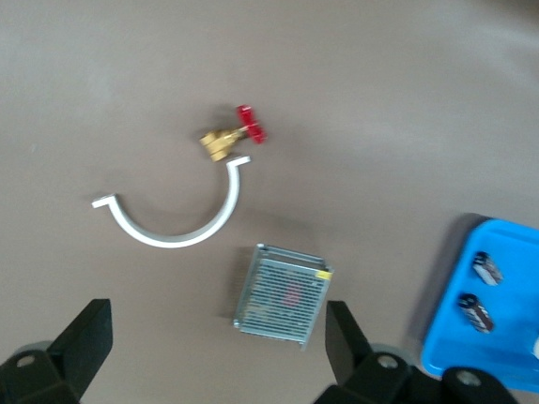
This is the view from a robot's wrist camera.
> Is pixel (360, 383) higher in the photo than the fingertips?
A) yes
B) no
B)
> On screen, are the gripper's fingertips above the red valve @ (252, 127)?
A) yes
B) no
B)
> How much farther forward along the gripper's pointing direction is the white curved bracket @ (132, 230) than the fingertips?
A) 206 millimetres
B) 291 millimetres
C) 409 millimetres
B)
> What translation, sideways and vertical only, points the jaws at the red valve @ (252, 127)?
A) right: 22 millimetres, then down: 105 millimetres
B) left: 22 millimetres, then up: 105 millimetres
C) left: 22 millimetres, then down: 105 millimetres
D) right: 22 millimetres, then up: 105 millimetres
D)
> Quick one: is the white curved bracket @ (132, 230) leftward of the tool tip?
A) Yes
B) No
A)
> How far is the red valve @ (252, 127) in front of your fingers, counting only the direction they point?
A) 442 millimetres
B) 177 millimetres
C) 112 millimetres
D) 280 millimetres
D)
